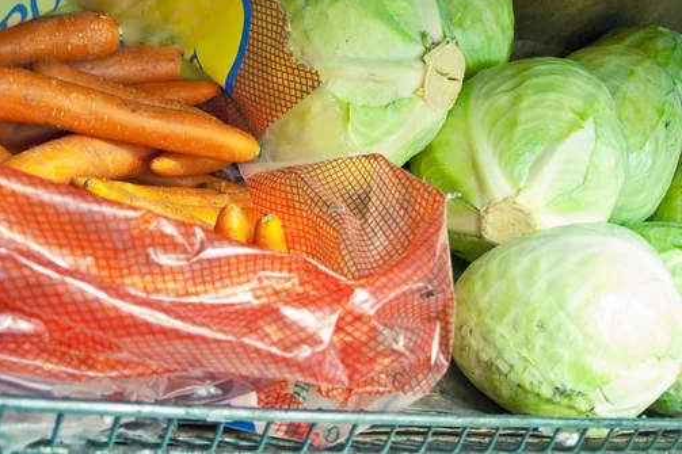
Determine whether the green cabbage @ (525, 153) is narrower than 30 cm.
Yes

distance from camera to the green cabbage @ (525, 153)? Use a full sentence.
The distance from the camera to the green cabbage @ (525, 153) is 94.0 cm.

